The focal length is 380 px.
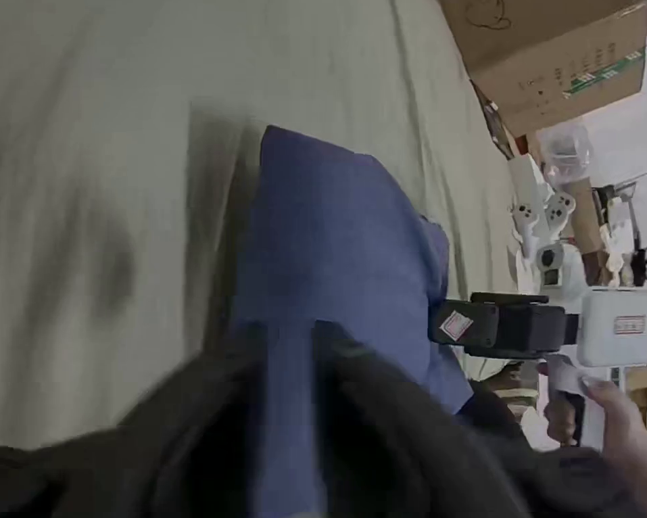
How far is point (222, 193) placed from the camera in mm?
186

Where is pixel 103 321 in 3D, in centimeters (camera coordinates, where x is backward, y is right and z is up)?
(-13.2, -8.2, -2.8)

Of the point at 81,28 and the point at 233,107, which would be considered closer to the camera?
the point at 81,28

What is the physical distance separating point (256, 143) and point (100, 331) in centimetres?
13.4

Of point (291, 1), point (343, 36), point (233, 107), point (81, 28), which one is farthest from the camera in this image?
point (343, 36)

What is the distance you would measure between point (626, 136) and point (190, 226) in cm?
281.5

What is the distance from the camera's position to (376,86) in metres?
0.350

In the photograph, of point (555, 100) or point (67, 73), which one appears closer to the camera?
point (67, 73)

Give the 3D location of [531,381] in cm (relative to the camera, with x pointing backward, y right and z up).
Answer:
(-100.8, 60.0, -38.2)

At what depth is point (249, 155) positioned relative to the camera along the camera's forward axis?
0.669 feet

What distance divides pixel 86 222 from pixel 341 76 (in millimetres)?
248

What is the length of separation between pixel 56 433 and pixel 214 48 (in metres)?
0.209

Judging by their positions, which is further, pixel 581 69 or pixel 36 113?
pixel 581 69

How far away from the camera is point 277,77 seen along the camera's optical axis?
9.23 inches

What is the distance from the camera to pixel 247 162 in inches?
7.96

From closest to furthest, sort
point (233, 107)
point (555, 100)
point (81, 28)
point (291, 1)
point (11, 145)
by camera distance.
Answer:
point (11, 145), point (81, 28), point (233, 107), point (291, 1), point (555, 100)

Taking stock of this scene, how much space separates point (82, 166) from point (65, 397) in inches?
3.56

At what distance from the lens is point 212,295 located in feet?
0.570

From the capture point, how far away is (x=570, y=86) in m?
0.854

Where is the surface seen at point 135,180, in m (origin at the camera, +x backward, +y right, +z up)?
(-0.149, -0.080, 0.031)

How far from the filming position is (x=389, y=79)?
38.0 centimetres

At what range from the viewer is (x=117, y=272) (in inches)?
5.47

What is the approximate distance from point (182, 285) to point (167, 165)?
0.055 meters
